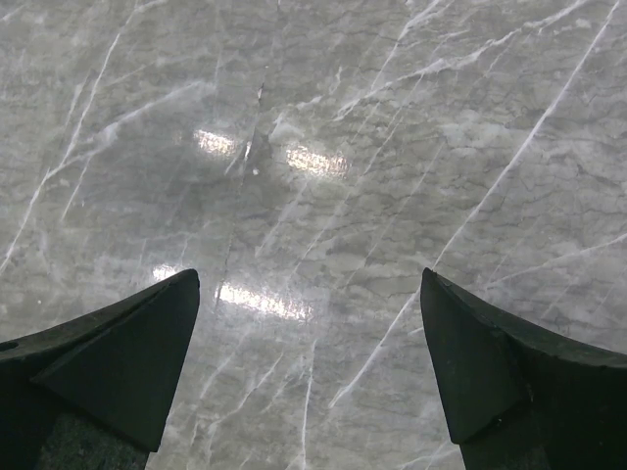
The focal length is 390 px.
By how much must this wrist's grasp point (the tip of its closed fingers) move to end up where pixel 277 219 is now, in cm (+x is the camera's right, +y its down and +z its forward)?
(-2.6, -2.8, 12.4)

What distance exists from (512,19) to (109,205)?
1.028 ft

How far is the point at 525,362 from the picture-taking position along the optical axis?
72 millimetres

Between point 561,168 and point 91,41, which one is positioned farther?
point 91,41

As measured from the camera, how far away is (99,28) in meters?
0.29

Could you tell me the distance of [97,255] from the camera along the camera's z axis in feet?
0.98

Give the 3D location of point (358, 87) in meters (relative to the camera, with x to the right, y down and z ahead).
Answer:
(0.025, -0.099, 0.262)

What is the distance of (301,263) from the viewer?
271 millimetres

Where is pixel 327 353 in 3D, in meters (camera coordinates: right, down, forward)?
(0.004, 0.085, 0.269)

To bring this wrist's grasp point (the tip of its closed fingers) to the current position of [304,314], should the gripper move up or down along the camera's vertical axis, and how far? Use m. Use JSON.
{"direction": "down", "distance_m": 0.039}

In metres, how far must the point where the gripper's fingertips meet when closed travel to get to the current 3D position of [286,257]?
0.12

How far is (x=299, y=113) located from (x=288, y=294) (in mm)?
128

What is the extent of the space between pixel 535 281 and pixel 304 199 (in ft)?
0.53

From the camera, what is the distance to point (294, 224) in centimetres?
27.1

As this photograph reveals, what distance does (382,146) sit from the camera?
260 mm

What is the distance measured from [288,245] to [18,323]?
23.8cm

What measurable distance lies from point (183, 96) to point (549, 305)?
0.955ft

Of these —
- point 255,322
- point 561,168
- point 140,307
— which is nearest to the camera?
point 140,307

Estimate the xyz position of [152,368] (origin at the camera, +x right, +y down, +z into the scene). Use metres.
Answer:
(-0.048, 0.039, 0.109)

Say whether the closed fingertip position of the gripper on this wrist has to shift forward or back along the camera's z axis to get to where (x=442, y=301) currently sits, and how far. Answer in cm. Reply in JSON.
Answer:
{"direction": "back", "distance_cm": 2.8}

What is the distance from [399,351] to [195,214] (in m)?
0.17

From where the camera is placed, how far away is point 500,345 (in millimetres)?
81

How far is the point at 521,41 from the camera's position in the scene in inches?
9.61

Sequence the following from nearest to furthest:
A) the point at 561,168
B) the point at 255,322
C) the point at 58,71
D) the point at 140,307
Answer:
1. the point at 140,307
2. the point at 561,168
3. the point at 255,322
4. the point at 58,71

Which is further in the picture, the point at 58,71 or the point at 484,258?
the point at 58,71

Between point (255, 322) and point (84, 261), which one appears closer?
point (255, 322)

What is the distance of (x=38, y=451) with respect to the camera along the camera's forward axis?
0.07 metres
